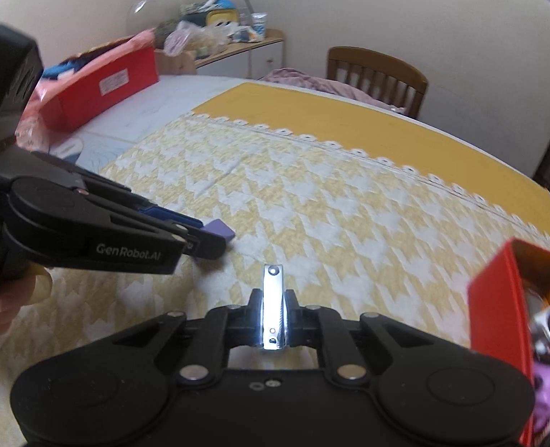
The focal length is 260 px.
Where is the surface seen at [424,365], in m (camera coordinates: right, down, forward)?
(0.038, 0.035, 0.052)

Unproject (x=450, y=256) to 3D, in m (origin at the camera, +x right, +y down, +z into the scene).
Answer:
(0.169, 0.030, 0.216)

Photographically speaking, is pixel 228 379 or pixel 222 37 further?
pixel 222 37

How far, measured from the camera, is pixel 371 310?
0.596 ft

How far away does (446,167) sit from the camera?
12.47 inches

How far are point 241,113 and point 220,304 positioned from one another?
320mm

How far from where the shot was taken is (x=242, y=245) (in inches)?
8.74

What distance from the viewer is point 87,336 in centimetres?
15.6

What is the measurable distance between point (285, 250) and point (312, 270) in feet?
0.090

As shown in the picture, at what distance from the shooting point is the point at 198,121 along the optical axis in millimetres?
386

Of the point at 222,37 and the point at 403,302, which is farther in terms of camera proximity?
the point at 222,37

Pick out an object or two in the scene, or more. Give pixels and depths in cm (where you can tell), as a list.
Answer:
- larger red box (107,88): 45.3 cm
- shiny metal nail clipper (273,304)

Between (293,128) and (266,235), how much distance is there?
203mm

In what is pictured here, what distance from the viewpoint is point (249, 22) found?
84.1 cm

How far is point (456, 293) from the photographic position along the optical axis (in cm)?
18.8

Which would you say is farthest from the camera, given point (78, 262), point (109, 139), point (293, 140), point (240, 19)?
point (240, 19)

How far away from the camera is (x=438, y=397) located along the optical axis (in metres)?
0.041

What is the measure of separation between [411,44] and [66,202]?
116.3 centimetres
